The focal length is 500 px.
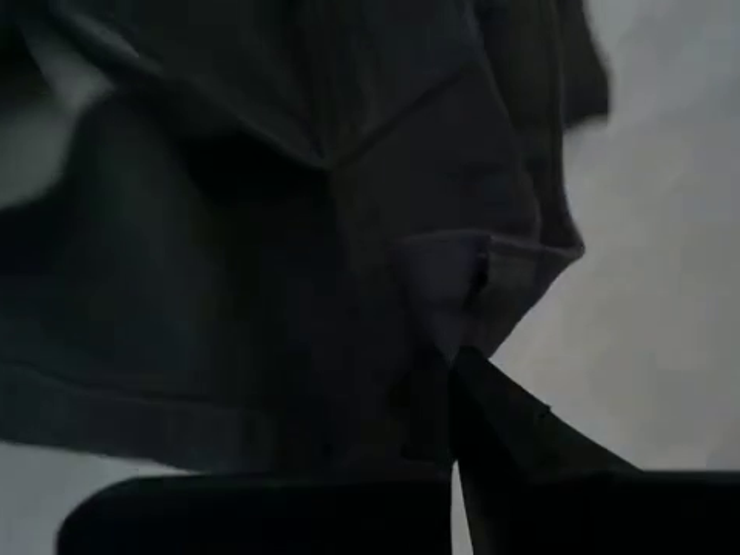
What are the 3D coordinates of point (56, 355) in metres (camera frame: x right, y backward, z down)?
(-0.102, -0.171, 0.026)

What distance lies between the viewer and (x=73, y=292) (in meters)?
0.171

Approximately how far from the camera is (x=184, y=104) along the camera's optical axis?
0.160 meters

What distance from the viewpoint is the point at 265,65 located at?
0.541ft

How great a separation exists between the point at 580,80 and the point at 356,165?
0.409ft

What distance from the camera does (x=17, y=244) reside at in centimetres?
17.3

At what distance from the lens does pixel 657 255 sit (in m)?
0.230

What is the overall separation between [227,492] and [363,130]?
0.143m

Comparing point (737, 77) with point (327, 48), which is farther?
point (737, 77)

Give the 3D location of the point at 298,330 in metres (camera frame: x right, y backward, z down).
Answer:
(-0.023, -0.166, 0.017)

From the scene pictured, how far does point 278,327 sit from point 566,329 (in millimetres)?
134

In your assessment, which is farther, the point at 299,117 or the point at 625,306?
the point at 625,306

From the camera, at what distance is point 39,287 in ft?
0.566

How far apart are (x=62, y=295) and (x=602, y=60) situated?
23.7 centimetres

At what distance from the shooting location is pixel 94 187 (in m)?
0.168

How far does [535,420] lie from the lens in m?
0.069

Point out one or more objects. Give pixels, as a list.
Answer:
- dark grey garment [455, 293]
